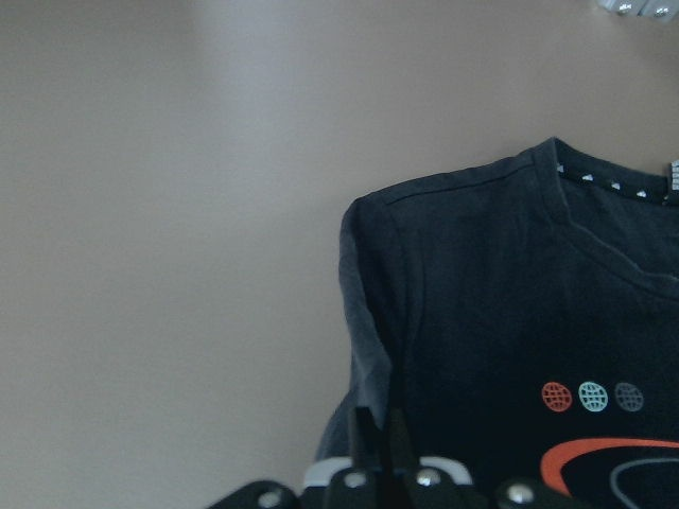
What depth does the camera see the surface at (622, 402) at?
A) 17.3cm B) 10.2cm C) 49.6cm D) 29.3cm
D)
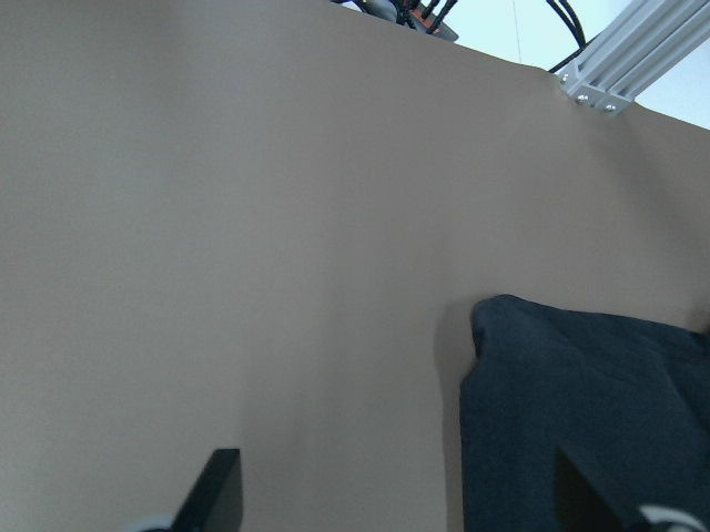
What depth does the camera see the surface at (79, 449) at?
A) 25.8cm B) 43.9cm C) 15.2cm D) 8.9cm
A)
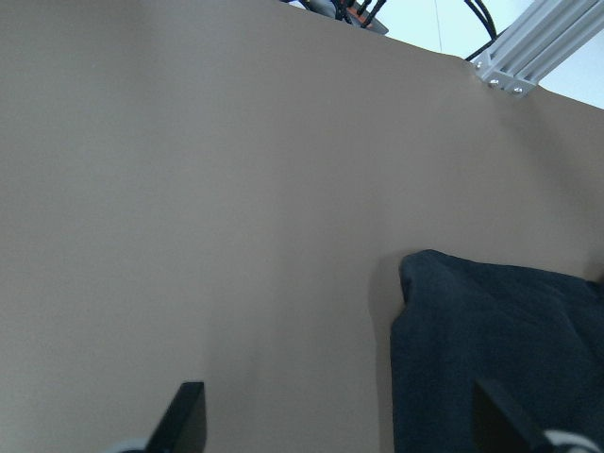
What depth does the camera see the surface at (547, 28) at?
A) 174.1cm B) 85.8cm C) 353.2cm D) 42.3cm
D)
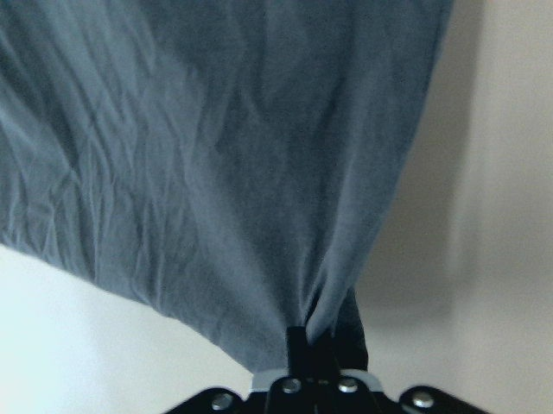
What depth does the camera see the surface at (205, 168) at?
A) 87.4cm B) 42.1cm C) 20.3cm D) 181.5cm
C)
